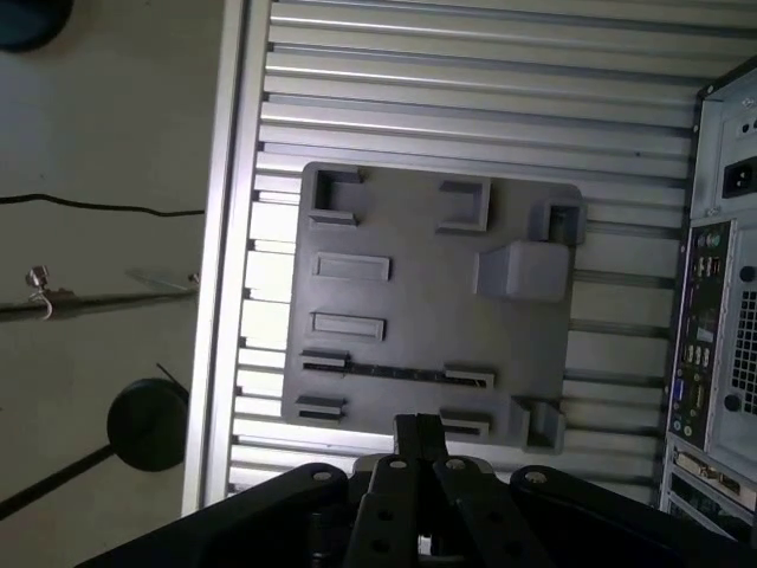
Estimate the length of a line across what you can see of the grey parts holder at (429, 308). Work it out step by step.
Actual size ≈ 21.4 cm
Edge pixels: (293, 293), (567, 320)
Size in the image = √((567 − 293)² + (320 − 293)²) = 275 px
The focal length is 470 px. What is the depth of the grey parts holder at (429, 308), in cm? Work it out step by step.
Depth = focal length × actual size / size in the image = 470 × 21.4 / 275 = 36.6 cm
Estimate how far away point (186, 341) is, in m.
1.187
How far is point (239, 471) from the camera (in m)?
0.377
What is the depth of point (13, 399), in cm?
120.7
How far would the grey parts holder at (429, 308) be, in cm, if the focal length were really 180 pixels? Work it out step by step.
Depth = focal length × actual size / size in the image = 180 × 21.4 / 275 = 14.0 cm
